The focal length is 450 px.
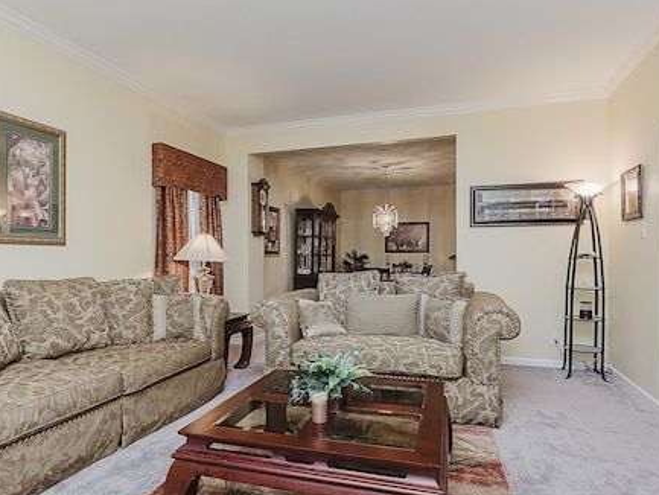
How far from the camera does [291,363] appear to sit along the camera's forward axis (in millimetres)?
3292

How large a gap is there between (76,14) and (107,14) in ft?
0.65

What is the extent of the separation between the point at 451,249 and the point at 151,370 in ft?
22.4

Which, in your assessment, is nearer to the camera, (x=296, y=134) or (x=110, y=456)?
(x=110, y=456)

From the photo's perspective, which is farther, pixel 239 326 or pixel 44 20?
pixel 239 326

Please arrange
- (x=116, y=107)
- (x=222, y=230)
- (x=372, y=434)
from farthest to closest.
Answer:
1. (x=222, y=230)
2. (x=116, y=107)
3. (x=372, y=434)

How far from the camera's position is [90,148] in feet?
11.4

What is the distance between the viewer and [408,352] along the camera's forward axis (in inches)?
119

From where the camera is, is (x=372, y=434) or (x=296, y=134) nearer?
(x=372, y=434)

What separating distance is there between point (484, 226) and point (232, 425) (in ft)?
11.7

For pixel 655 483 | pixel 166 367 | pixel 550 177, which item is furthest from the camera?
pixel 550 177

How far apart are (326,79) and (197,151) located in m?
1.70

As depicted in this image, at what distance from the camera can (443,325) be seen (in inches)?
129

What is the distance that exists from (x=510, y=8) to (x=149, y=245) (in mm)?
3409

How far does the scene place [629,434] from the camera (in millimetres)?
2776

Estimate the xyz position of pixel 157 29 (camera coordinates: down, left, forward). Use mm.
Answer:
(-1479, 1174, 3023)

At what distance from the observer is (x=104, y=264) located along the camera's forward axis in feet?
11.8

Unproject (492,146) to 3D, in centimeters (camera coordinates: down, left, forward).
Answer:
(-101, -163, 462)

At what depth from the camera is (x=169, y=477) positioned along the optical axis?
5.40 ft

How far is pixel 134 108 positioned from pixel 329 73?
5.70ft

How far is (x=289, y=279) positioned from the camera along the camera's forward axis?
6.99 m

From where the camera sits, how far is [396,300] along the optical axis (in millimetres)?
3504

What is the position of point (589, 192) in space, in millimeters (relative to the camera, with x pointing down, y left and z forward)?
(-477, -2255, 4027)
